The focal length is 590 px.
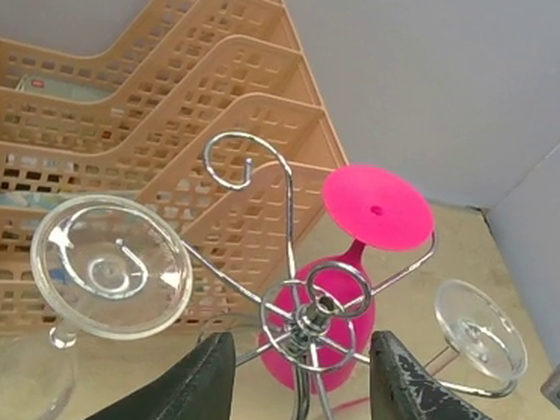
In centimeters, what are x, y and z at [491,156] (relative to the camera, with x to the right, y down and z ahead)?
(37.2, -9.5, 101.1)

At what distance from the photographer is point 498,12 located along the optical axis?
78.8 centimetres

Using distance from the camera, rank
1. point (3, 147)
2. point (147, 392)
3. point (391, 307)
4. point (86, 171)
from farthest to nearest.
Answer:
point (391, 307) → point (86, 171) → point (3, 147) → point (147, 392)

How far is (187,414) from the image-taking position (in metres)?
0.093

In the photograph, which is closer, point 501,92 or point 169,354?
point 169,354

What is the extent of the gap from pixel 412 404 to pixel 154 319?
0.176 m

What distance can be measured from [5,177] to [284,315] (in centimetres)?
43.7

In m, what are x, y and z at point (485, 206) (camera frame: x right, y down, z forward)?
(0.401, -0.008, 1.119)

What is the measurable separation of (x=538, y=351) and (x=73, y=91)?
0.778 meters

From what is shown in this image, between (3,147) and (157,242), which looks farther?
(3,147)

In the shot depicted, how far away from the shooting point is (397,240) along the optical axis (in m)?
0.349

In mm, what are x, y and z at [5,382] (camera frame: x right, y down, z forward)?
(-243, 154, 534)

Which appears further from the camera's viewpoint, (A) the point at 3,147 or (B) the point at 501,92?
(B) the point at 501,92

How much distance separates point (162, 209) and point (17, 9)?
298 mm

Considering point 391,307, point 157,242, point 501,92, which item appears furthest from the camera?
point 501,92

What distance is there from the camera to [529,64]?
86.5 centimetres

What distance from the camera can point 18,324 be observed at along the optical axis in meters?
0.553

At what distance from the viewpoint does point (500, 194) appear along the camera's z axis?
110.2 cm

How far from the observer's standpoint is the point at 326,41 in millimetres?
783

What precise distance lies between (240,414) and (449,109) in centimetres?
56.8

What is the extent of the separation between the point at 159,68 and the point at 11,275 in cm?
26.3

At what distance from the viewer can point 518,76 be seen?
34.65 inches

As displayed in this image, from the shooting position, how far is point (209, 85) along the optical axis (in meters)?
0.593
